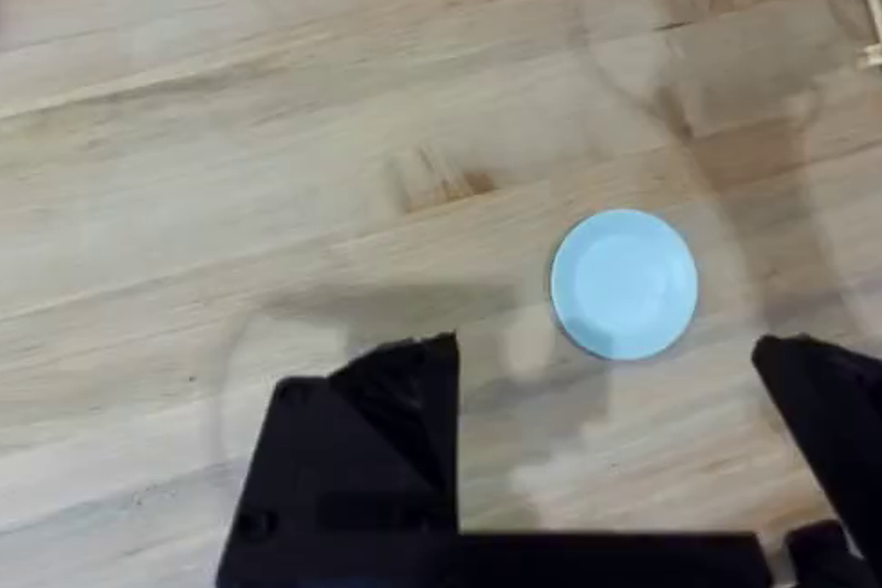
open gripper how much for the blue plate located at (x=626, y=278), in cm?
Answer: 11.4
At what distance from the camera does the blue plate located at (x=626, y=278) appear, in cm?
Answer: 50.2
